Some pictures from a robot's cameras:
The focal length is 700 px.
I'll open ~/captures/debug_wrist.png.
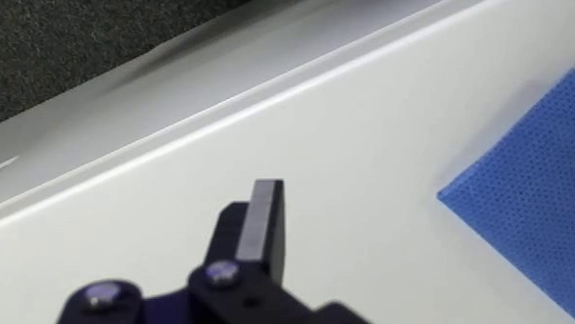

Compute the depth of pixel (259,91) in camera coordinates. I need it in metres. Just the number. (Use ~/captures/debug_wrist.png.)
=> 0.414
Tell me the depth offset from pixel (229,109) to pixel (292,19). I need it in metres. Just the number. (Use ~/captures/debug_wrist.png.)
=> 0.176
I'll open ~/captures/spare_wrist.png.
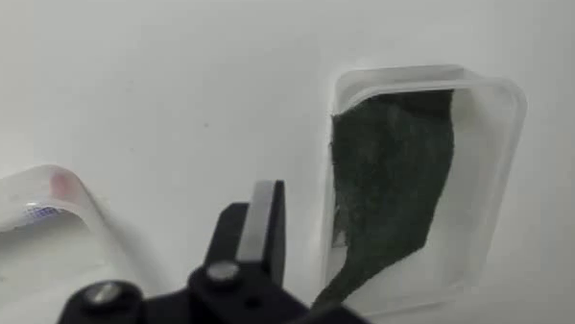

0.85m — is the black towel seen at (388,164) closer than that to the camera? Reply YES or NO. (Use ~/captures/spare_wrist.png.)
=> YES.
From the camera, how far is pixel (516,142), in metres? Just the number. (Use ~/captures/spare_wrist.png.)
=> 0.447
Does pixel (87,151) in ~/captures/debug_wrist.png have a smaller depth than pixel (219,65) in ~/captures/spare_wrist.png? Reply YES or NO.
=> NO.
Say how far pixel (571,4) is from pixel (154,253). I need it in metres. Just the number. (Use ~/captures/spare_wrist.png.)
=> 0.294
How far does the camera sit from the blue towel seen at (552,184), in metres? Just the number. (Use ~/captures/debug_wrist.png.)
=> 0.385
